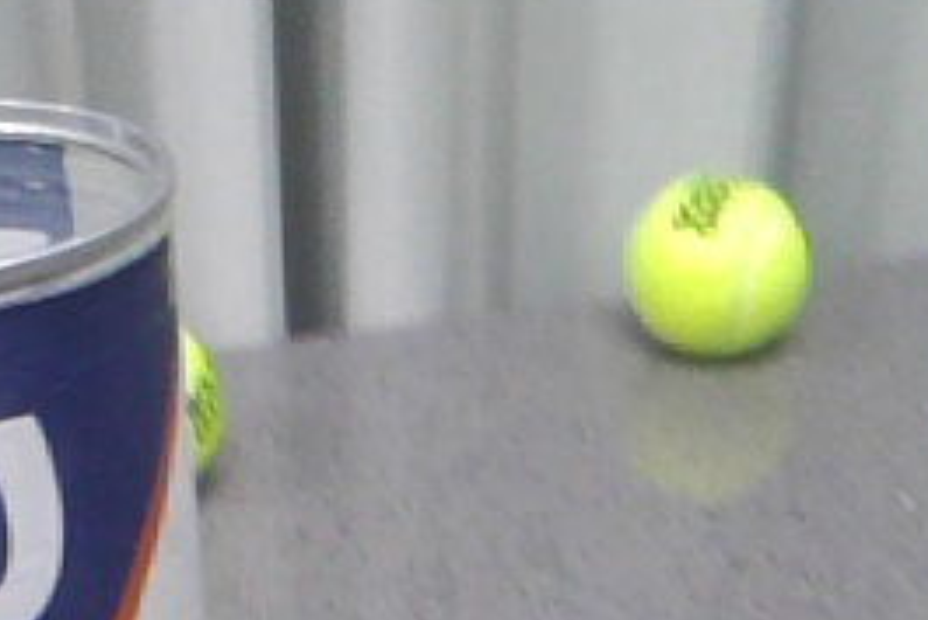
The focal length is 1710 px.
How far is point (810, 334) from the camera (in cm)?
67.3
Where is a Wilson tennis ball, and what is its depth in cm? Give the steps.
Location: (716, 246)
Edges: (625, 266), (810, 266)
Size in the image = 810 − 625 = 185 px
Real size ≈ 6.7 cm
Depth = focal length × real size ÷ size in the image = 1710 × 6.7 ÷ 185 = 61.9 cm
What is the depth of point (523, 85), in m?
0.72
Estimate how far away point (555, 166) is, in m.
0.73
